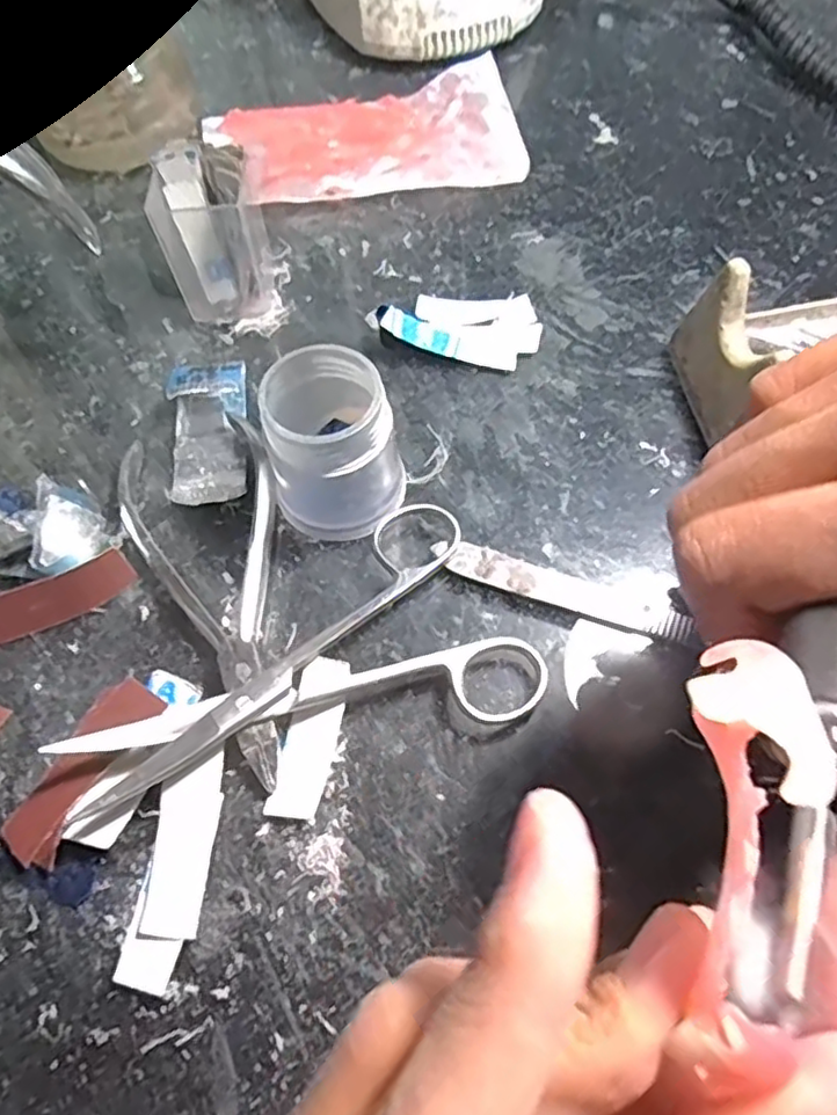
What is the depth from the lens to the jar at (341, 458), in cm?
23.4
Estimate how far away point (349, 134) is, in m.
0.327
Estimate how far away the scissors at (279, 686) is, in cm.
21.4
